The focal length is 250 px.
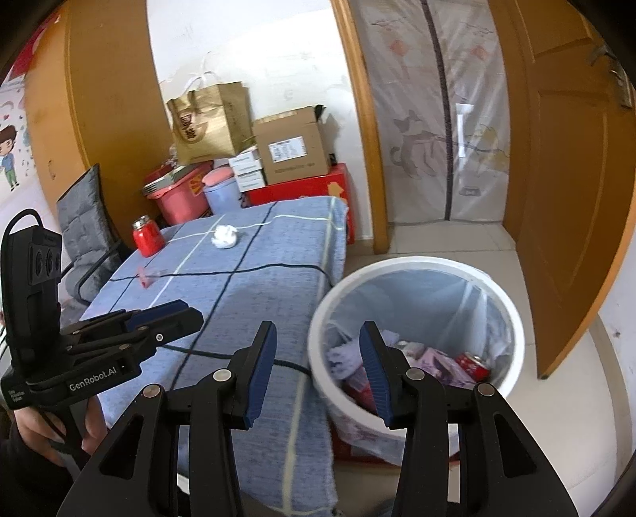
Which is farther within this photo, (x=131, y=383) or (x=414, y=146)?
(x=414, y=146)

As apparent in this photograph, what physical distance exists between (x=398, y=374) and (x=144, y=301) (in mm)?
475

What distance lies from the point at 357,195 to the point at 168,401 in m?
1.085

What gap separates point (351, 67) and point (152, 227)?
89.6 centimetres

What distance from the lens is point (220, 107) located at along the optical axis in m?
0.706

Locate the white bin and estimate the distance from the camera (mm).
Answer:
[417,267], 322 mm

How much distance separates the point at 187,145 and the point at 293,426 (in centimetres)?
101.1

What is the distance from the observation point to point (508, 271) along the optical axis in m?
0.902

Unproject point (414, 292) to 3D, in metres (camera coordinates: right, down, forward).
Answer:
(0.142, 0.036, 0.333)

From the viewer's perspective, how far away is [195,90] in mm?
629

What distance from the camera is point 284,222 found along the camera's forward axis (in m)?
0.482

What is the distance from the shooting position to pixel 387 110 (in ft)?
3.291

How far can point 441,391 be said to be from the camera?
63 mm

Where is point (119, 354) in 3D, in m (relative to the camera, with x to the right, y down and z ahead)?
(-0.102, 0.045, 0.090)

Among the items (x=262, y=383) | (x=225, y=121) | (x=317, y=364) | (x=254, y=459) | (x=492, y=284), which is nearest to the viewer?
(x=262, y=383)

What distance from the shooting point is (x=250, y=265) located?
1.313ft

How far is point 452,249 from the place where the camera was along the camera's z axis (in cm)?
113.2

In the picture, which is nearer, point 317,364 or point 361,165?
point 317,364
